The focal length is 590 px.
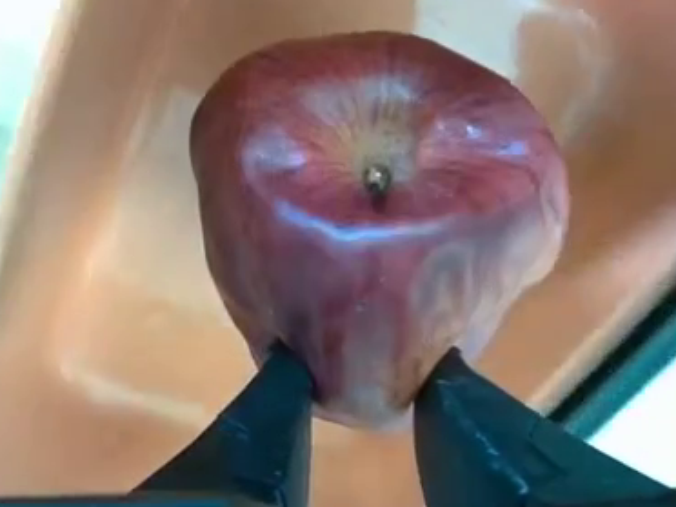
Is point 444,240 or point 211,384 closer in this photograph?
point 444,240

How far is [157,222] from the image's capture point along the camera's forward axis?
0.18m

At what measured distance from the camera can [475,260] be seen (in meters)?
0.09

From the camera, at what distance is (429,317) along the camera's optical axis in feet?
0.29

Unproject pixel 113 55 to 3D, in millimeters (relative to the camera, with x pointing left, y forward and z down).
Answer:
(55, 144, -48)

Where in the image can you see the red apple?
(375, 206)

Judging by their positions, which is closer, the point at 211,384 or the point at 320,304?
the point at 320,304

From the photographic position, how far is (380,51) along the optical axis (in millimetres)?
104

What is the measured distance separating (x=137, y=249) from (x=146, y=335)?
3.5cm

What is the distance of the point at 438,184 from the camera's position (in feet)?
0.31

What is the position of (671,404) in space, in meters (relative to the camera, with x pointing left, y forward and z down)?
(-0.148, 0.264, 0.067)

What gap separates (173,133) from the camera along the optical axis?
6.39 inches

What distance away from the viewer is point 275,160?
0.09 meters

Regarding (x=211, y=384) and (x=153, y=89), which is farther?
(x=211, y=384)

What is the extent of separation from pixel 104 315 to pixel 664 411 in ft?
0.79

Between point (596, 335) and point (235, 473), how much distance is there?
0.16 metres

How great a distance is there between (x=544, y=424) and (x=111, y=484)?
17.0 cm

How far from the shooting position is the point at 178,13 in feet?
0.48
